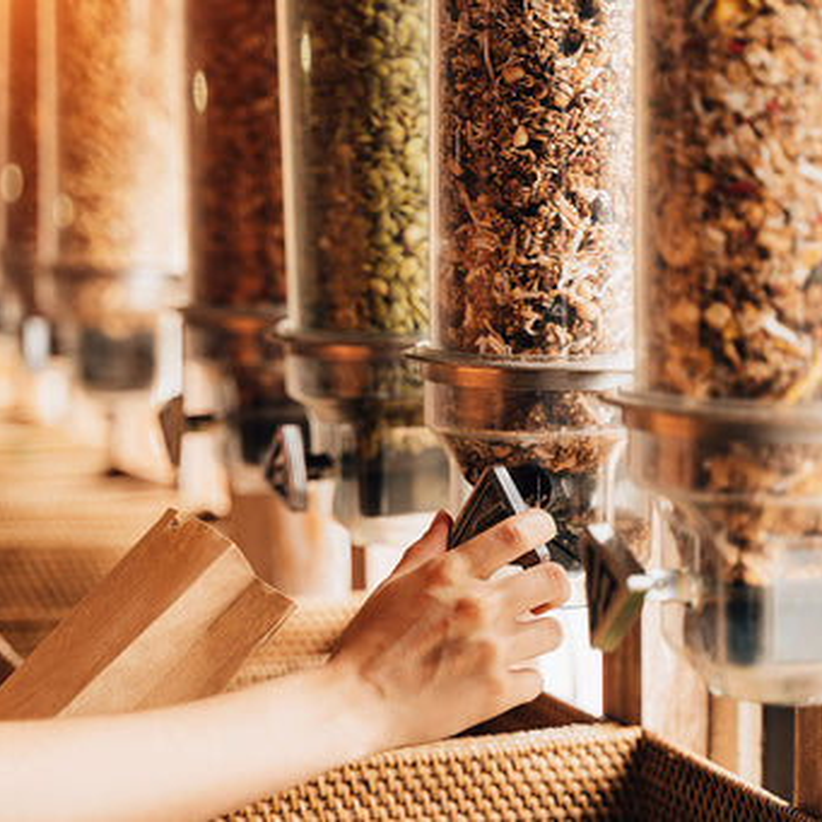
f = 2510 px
[request] Pick the nearer of the point at [266, 276] and the point at [787, 95].
[reply] The point at [787, 95]
[request] Check if the woven rattan basket at [531, 782] is closer to camera than the point at [259, 230]. Yes or no?
[reply] Yes
[request] Camera distance of the point at [232, 155], in m?
[reply] 1.7 m
[request] need distance the point at [232, 155] to the woven rattan basket at [531, 782]
(Unit: m)
[reply] 0.6 m
